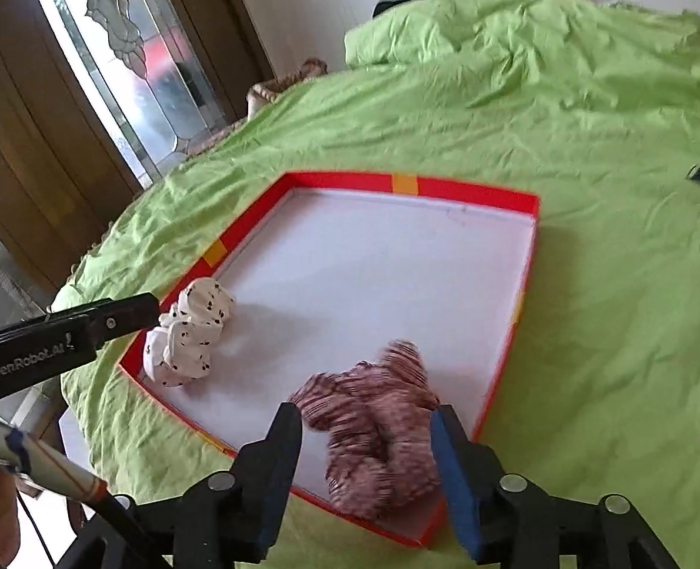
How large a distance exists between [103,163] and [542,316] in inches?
41.82

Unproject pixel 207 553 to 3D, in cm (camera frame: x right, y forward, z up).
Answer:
(-2.8, 5.0, -5.0)

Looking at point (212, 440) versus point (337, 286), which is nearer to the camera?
point (212, 440)

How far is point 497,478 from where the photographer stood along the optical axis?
73 millimetres

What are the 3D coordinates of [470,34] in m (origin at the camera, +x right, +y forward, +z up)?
(0.195, 0.479, 0.429)

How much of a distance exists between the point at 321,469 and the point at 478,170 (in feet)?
1.02

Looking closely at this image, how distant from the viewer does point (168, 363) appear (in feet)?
0.69

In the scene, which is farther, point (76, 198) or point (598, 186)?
point (76, 198)

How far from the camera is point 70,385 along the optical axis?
0.29 m

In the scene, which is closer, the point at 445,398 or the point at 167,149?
the point at 445,398

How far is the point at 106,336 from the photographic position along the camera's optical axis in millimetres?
145

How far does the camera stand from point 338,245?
304 mm

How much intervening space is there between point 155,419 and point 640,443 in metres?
0.32

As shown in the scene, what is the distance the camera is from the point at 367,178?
0.34 m

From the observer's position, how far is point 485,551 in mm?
57

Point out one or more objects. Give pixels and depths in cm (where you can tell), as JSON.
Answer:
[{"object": "white spotted scrunchie", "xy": [189, 337], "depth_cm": 21.9}, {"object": "red-and-white striped scrunchie", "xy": [377, 442], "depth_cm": 15.3}, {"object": "glass-panelled door", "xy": [124, 31]}]

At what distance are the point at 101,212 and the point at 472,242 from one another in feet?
3.25

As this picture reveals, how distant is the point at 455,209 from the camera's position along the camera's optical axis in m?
0.30
